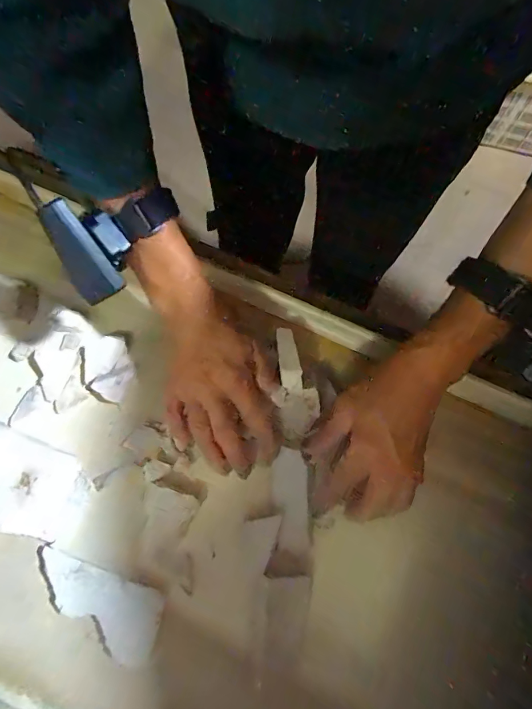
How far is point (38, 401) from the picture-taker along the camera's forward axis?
0.381m

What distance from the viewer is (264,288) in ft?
1.381

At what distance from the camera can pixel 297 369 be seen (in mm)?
360

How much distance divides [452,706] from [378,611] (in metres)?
0.086

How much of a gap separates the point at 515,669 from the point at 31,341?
1.584 ft

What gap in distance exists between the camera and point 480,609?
301mm

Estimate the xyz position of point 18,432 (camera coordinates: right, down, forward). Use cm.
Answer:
(-23.0, 7.2, 36.9)

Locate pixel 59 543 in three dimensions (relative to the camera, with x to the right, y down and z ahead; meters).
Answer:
(-0.176, 0.160, 0.338)

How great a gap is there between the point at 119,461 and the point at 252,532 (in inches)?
5.41

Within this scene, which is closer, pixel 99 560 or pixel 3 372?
pixel 99 560

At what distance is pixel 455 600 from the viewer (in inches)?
12.59

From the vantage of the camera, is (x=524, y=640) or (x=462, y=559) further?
(x=462, y=559)

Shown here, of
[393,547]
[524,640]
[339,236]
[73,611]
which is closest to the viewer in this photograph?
[524,640]

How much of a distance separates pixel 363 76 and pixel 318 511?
0.484m

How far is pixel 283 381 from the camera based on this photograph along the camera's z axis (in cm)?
36.6

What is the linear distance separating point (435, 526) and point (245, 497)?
0.581ft

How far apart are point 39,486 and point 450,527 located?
366 millimetres

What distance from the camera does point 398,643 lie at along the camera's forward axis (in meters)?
0.332

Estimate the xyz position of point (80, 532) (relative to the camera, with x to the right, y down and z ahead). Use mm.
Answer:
(-159, 153, 341)

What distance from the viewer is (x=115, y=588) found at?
328mm

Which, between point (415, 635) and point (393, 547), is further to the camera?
point (393, 547)

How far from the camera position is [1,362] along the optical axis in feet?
1.311

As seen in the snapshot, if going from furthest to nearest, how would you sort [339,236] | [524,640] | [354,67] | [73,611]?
[339,236] → [354,67] → [73,611] → [524,640]
